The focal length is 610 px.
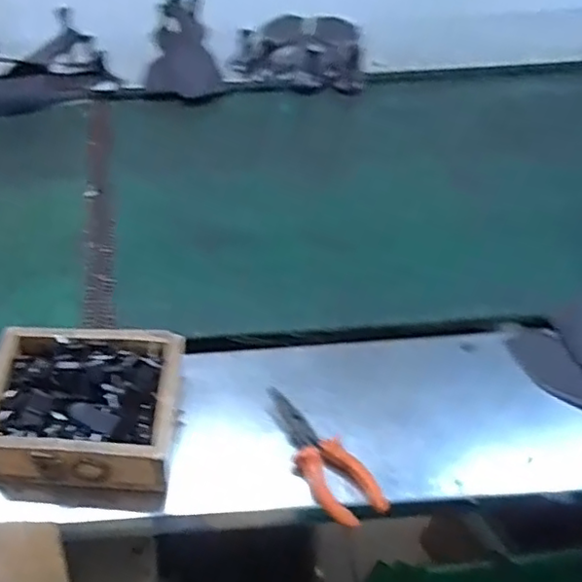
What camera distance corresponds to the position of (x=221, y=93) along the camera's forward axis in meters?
1.089

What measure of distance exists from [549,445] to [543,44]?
891 mm

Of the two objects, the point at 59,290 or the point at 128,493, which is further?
the point at 59,290

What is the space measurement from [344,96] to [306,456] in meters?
0.776

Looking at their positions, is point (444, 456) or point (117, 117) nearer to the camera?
point (444, 456)

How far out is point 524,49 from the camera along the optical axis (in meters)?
1.289

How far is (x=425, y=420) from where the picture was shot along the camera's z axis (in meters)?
0.659

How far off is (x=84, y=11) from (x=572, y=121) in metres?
1.396

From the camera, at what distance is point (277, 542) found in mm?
1136

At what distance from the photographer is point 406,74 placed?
47.33 inches

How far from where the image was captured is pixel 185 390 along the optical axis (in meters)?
0.628

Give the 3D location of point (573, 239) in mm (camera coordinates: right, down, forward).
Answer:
(370, -52, 955)

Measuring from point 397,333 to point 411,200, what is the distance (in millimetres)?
314

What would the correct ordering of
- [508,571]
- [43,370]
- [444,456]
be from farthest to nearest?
[508,571]
[444,456]
[43,370]

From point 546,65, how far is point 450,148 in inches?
10.68

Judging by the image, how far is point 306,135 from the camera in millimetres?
1079

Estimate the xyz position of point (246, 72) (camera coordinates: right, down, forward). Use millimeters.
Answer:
(-87, -343, 1108)

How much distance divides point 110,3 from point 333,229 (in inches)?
55.08

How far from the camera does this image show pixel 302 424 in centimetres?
59.6

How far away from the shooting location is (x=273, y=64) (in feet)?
3.631

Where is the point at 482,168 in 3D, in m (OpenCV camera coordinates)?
(0.279, -0.169, 1.082)

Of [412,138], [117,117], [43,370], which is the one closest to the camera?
[43,370]

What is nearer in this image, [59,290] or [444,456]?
[444,456]
